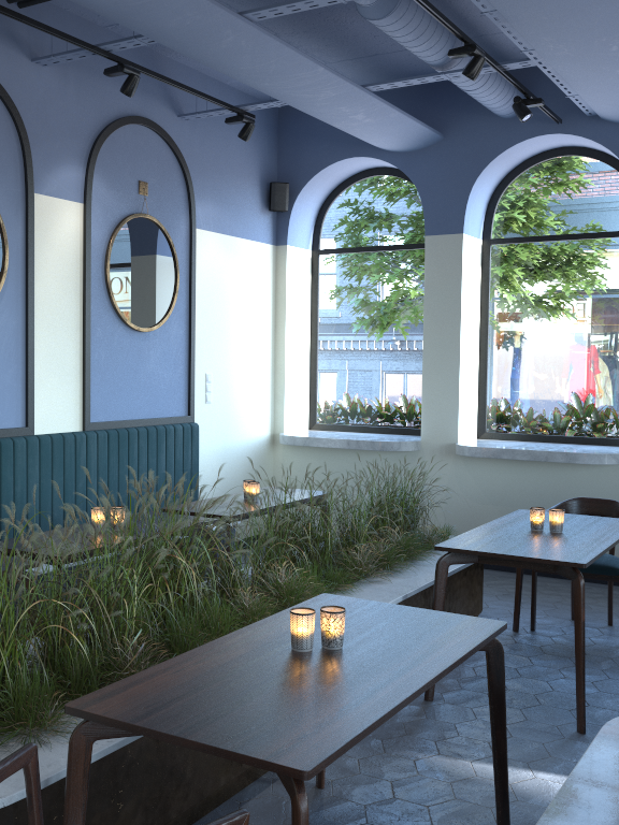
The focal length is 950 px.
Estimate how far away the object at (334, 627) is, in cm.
292.2
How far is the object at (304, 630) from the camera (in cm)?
289.6
